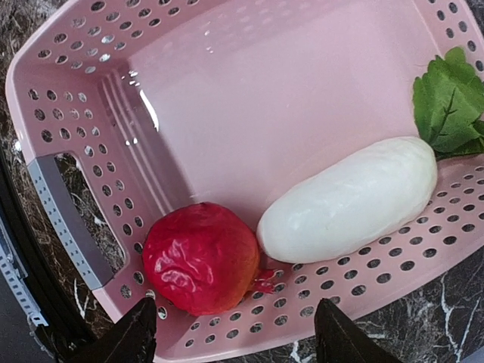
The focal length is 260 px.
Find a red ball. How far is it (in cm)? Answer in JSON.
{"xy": [200, 257], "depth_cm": 12.9}
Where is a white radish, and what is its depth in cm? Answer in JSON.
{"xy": [352, 200], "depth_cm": 12.8}
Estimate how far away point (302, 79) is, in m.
0.164
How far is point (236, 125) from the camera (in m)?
0.175
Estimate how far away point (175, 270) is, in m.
0.130
